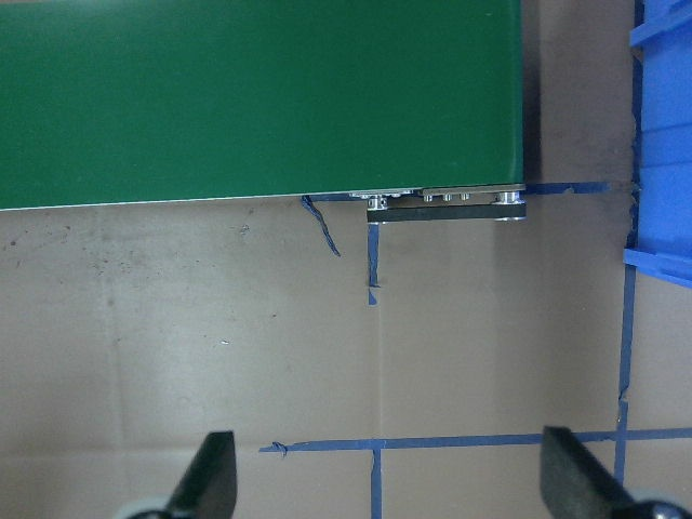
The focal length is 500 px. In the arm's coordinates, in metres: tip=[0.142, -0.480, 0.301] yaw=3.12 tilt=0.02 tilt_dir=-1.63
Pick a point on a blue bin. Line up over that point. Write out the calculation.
Blue bin: pixel (662, 254)
Spot straight below the gripper: (362, 299)
Offset right in the picture: about 0.241 m
Offset up in the picture: about 0.041 m
Picture right, in the arm's axes = (cos(yaw), sin(yaw)) = (cos(3.12), sin(3.12)) = (-1.000, 0.022)
Picture up, in the arm's axes = (-sin(yaw), cos(yaw)) = (-0.022, -1.000)
Move = offset right * picture right + offset up * picture up = 0.241 * (-1.000, 0.022) + 0.041 * (-0.022, -1.000) = (-0.242, -0.036) m
Goal = tip + move = (0.142, -0.480) + (-0.242, -0.036) = (-0.100, -0.516) m
Length of the move = sqrt((-0.242)^2 + (-0.036)^2) = 0.245 m
Lined up before the move (within 0.02 m)? 0.245 >= 0.02, so no
